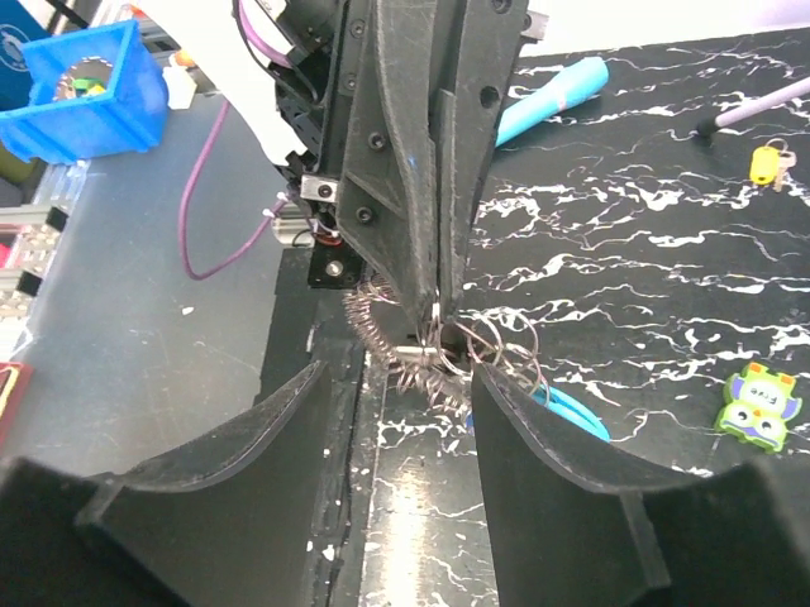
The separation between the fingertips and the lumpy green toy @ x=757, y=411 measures 42 cm.
